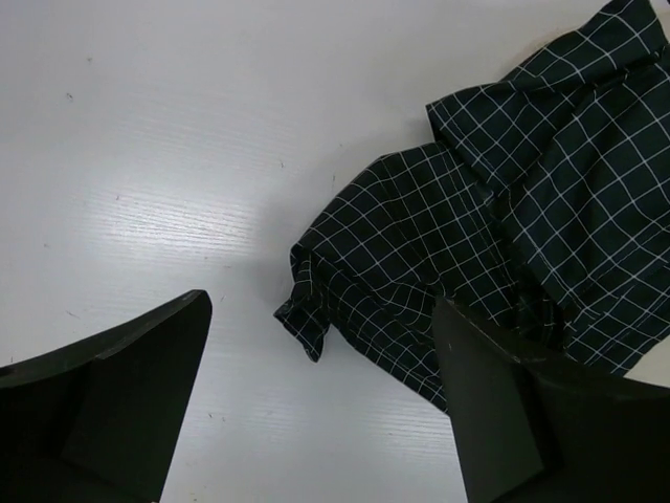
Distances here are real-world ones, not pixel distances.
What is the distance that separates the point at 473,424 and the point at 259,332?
257 millimetres

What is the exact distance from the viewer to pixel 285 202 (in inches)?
13.42

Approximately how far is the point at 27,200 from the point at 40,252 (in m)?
0.040

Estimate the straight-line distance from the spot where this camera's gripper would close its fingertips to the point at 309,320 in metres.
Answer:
0.180

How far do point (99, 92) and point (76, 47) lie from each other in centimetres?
3.6

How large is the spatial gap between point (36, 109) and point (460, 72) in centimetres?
34.3

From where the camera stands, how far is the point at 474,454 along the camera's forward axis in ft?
0.342

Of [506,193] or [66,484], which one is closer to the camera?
[66,484]

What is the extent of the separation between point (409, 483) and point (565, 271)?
229 millimetres

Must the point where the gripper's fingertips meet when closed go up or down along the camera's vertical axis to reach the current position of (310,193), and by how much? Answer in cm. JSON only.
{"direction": "up", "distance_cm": 6.8}

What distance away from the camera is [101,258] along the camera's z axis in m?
0.320

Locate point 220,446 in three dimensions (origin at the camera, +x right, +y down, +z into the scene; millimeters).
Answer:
(-96, 160, 341)

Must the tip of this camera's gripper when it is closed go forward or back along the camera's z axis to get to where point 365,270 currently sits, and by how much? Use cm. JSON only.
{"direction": "forward", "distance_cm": 13.8}

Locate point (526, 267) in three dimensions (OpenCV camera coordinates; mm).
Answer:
(143, 9, 308)

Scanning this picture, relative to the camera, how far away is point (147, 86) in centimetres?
31.9

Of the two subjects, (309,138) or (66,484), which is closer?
(66,484)

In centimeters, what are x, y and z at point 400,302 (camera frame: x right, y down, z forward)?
(4.9, 3.5, 30.9)

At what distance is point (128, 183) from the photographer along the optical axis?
1.052 feet

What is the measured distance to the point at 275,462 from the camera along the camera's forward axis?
349mm

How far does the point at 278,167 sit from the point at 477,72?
0.195 meters

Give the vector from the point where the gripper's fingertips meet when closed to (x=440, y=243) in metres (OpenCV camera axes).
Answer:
(0.087, -0.026, 0.168)

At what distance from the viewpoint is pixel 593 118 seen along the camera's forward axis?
0.301 meters

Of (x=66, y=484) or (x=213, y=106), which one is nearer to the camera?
(x=66, y=484)

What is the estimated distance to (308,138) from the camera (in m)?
0.341

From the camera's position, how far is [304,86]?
339 mm
